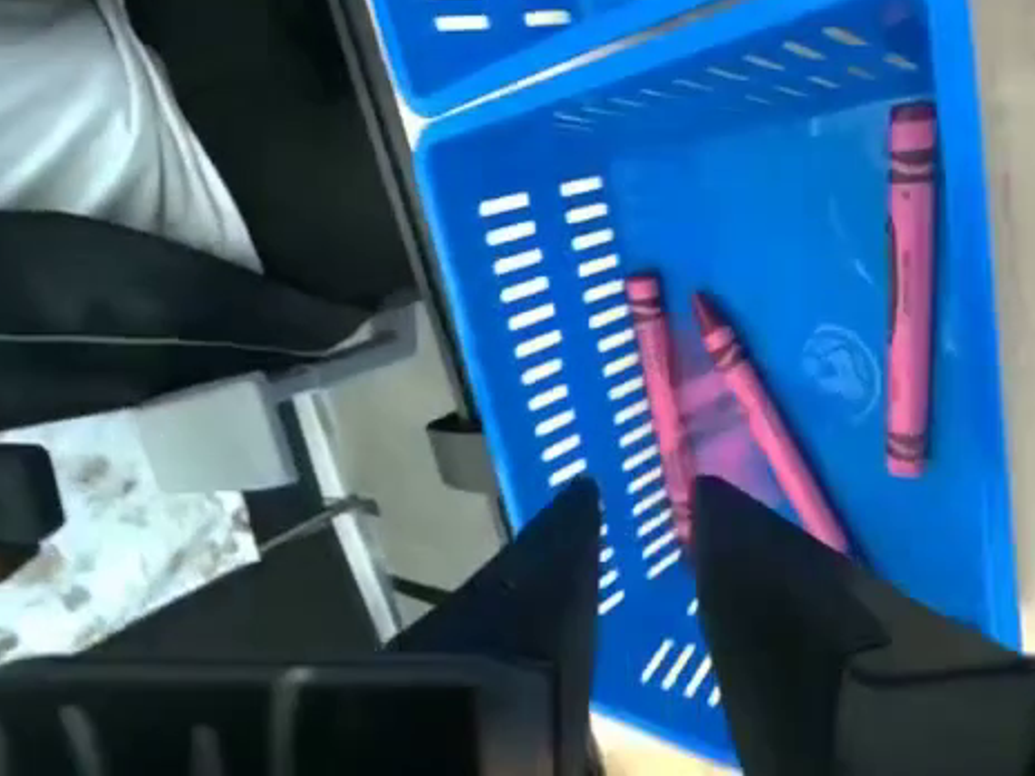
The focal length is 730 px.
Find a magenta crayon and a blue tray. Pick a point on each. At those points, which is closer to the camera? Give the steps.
Magenta crayon: pixel (913, 117), depth ≈ 13.4 cm
Blue tray: pixel (681, 161), depth ≈ 17.8 cm
Depths: 13.4 < 17.8
Closer: magenta crayon
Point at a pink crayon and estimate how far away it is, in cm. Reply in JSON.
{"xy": [641, 286], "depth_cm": 18.8}
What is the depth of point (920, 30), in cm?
10.6
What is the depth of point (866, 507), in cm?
17.5
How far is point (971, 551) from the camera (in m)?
0.160
